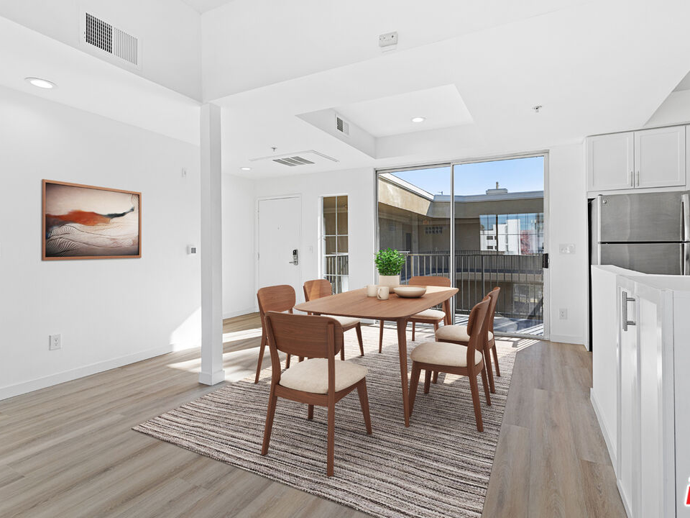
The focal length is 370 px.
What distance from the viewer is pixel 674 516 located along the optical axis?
97 centimetres

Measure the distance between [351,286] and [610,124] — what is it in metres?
3.78

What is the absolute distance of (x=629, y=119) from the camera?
11.6 ft

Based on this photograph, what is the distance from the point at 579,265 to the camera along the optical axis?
4.38 meters

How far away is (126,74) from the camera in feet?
8.95

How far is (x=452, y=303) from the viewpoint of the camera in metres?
5.24

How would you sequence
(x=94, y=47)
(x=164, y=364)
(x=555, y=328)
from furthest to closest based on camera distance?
(x=555, y=328)
(x=164, y=364)
(x=94, y=47)

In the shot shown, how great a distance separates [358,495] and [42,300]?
3.03 m

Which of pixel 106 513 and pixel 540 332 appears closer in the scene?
pixel 106 513

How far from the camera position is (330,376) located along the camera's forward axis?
6.15 feet

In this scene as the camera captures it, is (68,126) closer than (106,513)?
No

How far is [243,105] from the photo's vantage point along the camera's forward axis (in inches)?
129

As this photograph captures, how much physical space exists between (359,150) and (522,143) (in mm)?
1949

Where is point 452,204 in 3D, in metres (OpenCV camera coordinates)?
(1.50, -0.75, 5.18)

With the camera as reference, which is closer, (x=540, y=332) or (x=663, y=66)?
(x=663, y=66)

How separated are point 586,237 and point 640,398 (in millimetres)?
3361

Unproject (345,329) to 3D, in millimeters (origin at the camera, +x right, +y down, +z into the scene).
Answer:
(7, 596, 3149)

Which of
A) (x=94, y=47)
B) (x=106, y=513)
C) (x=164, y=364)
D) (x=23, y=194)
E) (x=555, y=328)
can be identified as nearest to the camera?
(x=106, y=513)

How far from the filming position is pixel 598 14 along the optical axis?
6.57 feet

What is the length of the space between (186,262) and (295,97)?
2.44 meters

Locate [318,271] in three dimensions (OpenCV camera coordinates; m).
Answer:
(-0.42, 0.21, 6.10)

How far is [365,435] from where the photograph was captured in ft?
7.40

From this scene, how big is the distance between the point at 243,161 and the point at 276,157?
56cm
